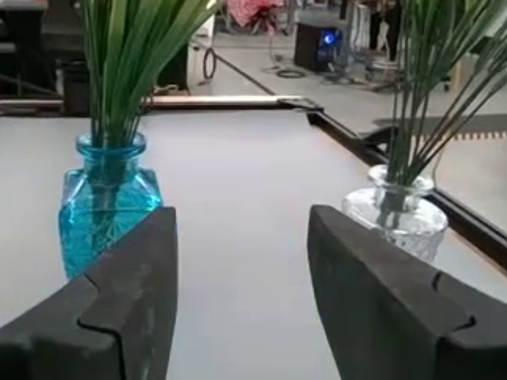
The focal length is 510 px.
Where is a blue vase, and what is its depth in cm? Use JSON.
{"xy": [105, 219], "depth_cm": 32.1}
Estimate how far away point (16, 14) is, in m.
1.043
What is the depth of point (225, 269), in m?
0.414
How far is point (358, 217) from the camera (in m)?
0.371
